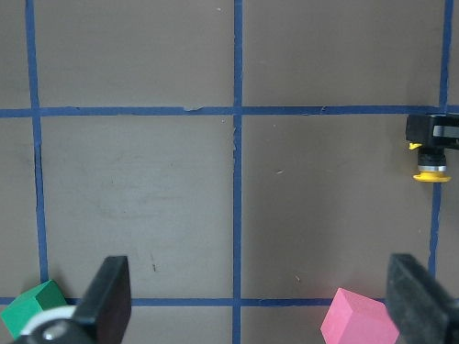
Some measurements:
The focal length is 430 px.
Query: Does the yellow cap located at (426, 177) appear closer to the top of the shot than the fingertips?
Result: Yes.
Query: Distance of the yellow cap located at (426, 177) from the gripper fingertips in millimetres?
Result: 386 mm.
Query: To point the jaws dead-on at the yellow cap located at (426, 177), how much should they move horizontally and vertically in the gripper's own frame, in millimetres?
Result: Right 205 mm / down 47 mm.
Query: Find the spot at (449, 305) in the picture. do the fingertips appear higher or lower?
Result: Higher.
